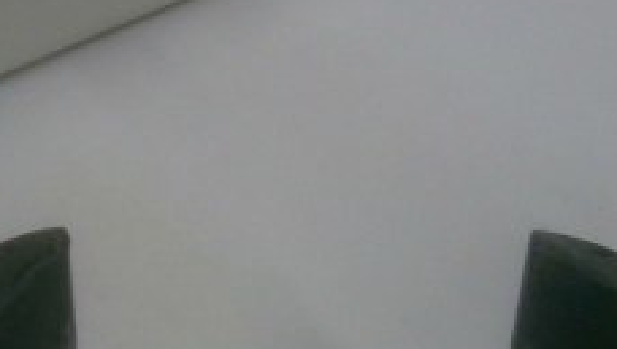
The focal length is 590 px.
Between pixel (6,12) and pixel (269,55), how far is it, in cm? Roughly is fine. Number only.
14

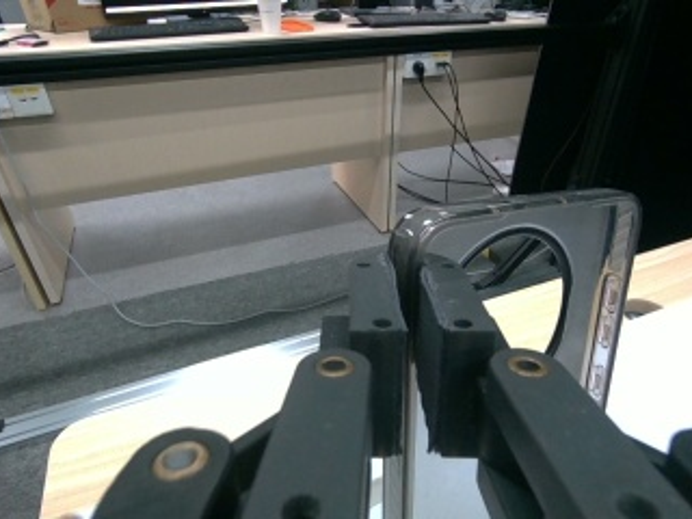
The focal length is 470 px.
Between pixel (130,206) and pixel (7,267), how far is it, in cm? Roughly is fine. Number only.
55

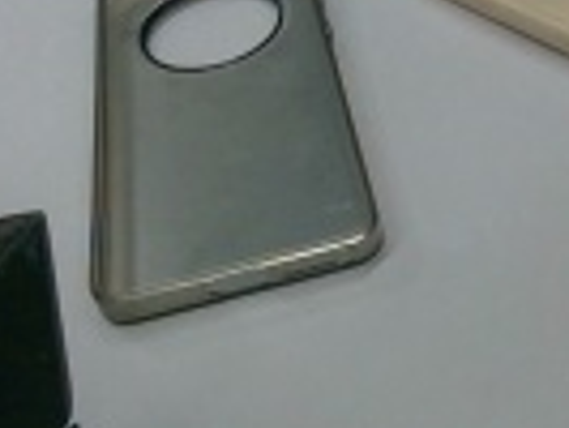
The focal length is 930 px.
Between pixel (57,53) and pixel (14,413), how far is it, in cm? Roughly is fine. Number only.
29

